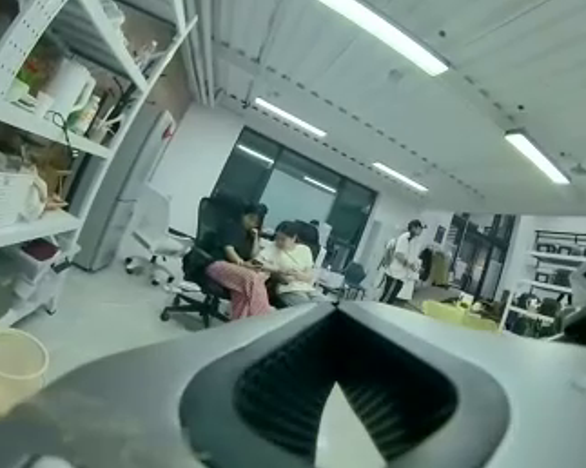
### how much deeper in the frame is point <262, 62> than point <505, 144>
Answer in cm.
53 cm more distance.

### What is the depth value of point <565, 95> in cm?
Roughly 142 cm from the viewpoint.

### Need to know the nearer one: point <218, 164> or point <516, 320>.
Point <516, 320>.

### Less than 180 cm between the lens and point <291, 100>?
No.

